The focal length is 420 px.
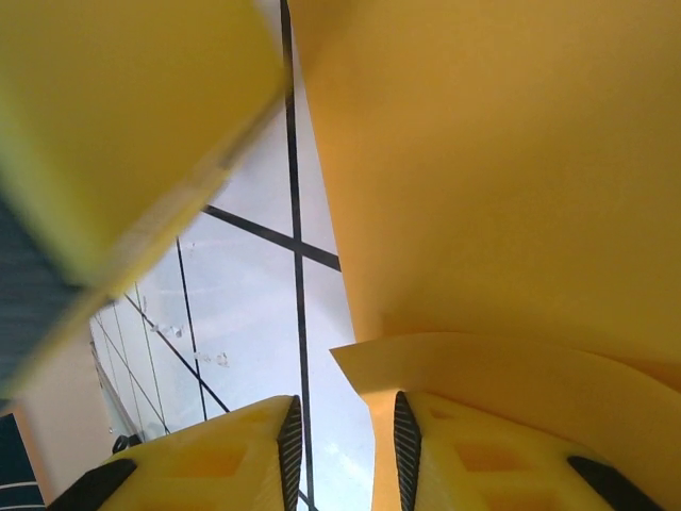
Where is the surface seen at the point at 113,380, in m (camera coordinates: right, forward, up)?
(-0.287, 0.528, -0.152)

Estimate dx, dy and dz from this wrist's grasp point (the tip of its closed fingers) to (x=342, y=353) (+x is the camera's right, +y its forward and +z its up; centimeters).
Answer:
(-0.2, 1.2, 1.1)

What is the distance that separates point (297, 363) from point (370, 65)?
91 mm

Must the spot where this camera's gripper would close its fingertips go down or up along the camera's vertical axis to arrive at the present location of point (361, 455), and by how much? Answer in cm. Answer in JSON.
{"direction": "down", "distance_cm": 2.1}

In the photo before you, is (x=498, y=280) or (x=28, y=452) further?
(x=28, y=452)

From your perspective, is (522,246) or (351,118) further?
(351,118)

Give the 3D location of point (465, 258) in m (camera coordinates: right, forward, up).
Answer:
(0.023, 0.075, 0.000)

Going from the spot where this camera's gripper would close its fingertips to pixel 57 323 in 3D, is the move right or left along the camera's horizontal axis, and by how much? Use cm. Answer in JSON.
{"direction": "left", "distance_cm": 3.1}

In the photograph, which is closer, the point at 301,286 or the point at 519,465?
the point at 519,465

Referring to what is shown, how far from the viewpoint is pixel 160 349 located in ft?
0.93

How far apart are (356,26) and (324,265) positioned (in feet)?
0.18

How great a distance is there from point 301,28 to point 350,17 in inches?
0.65

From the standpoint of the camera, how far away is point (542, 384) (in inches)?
2.71

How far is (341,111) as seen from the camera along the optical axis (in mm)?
91

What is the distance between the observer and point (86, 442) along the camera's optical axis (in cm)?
66.6

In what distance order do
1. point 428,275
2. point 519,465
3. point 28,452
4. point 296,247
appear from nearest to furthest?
point 519,465
point 428,275
point 296,247
point 28,452

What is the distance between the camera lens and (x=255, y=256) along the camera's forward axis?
0.456 feet

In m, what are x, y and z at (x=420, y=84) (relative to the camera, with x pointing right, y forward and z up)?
(0.014, 0.074, 0.031)

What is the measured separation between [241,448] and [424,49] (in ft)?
0.24

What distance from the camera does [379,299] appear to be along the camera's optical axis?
9.7 centimetres

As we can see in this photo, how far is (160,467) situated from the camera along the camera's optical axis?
0.06 m

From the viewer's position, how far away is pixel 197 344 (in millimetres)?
213

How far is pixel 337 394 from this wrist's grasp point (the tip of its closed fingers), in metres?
0.03

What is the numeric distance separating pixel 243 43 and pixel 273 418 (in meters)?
0.06

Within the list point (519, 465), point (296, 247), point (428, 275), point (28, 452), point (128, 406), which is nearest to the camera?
point (519, 465)

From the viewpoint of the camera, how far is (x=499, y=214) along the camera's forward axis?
0.07m

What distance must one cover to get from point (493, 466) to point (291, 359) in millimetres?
82
